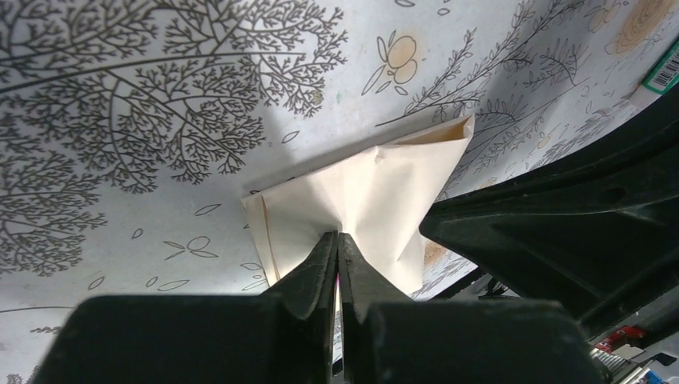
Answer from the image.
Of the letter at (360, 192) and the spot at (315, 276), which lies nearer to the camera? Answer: the spot at (315, 276)
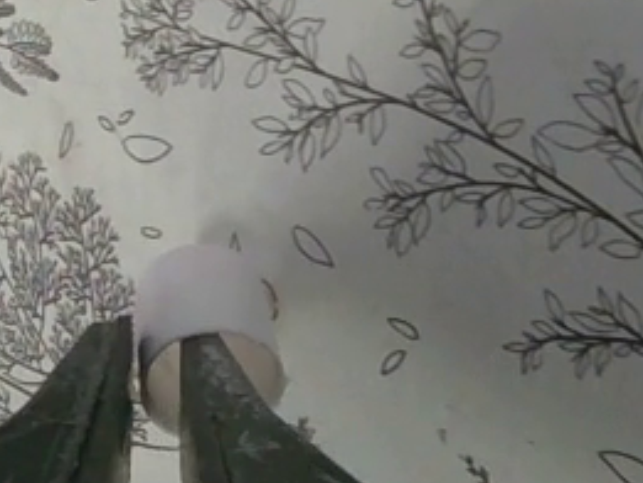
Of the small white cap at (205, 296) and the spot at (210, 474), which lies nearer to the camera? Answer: the spot at (210, 474)
